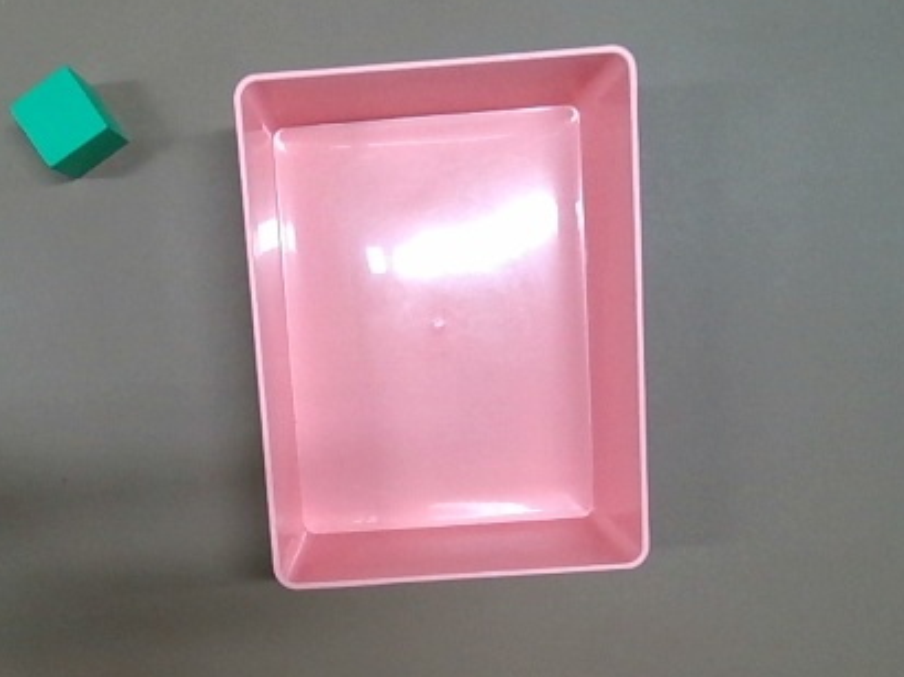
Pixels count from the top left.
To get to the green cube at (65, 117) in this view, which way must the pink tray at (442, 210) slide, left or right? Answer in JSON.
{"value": "left"}
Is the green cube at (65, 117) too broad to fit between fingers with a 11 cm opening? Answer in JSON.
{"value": false}
